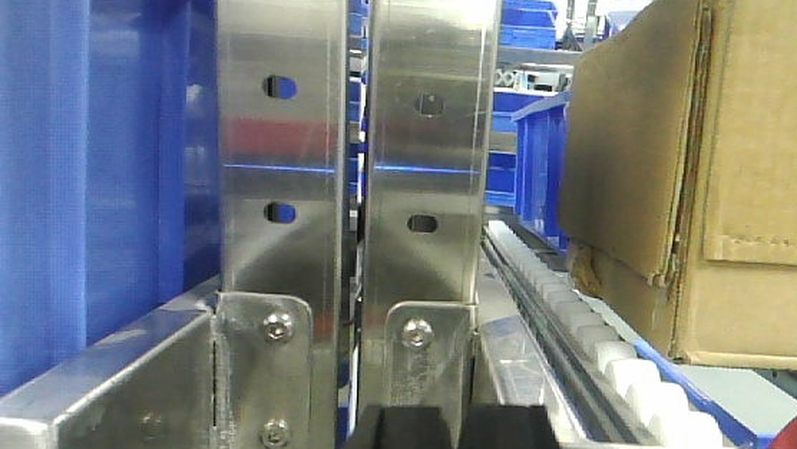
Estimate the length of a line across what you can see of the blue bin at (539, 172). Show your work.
Physical size ≈ 16.6 cm
Endpoints: (538, 232), (541, 100)
Size in pixels = √((541 - 538)² + (232 - 100)²) = 132 px
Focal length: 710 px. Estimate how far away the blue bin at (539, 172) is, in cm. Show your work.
Depth = focal length × physical size / size in pixels = 710 × 16.6 / 132 = 89.3 cm
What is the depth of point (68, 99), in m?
0.225
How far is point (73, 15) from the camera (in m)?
0.218
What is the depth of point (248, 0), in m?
0.249
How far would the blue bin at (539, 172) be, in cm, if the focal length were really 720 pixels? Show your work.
Depth = focal length × physical size / size in pixels = 720 × 16.6 / 132 = 90.5 cm
